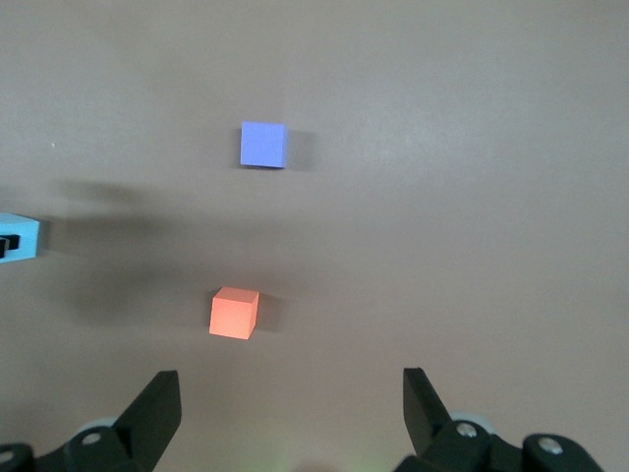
Prompt: Which side of the blue block at x=265, y=140 do I put my fingers on to slide it farther from the gripper, right or left, in the camera view?
Response: right

Prompt: In pixel coordinates where y counts downward from the top row, which of the blue block at x=265, y=140 or the orange block at x=234, y=305 has the larger y value?
Response: the orange block

